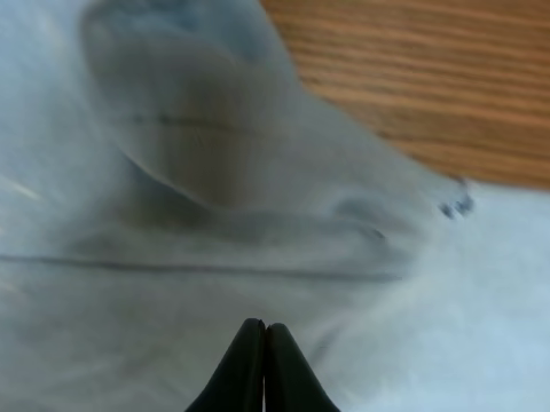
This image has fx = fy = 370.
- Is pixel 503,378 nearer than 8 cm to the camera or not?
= No
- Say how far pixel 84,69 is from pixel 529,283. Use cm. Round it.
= 17
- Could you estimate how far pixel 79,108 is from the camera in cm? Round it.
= 11
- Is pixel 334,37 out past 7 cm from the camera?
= Yes
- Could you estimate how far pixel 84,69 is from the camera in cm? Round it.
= 11
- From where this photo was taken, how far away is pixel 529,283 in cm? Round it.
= 14
